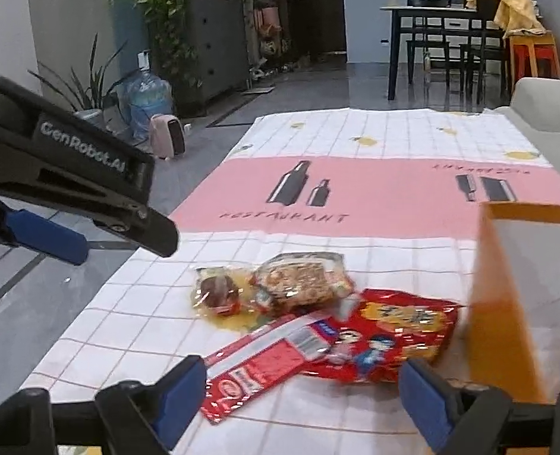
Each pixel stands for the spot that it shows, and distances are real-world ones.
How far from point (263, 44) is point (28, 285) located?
4352mm

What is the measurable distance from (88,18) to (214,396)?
254.5 cm

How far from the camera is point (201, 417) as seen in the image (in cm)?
28.5

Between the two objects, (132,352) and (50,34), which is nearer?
(132,352)

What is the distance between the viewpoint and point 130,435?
0.070 m

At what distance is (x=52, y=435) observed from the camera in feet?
0.220

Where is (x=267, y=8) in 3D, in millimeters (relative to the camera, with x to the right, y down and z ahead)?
(-173, -2645, 4916)

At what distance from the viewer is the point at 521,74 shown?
2.425m

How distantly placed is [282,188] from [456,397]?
0.560 meters

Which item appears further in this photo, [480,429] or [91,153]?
[91,153]

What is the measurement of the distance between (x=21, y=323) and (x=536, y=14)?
343.4 centimetres

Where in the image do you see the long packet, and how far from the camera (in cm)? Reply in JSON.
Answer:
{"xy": [263, 372], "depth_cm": 31.1}

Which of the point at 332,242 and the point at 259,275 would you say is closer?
the point at 259,275

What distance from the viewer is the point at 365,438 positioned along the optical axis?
0.255 m

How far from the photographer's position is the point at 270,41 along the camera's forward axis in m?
4.974

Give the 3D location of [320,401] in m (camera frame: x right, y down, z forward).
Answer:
(0.027, 0.119, 0.289)

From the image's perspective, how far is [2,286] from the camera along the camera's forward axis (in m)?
1.284

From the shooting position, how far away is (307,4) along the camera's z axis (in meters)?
5.197
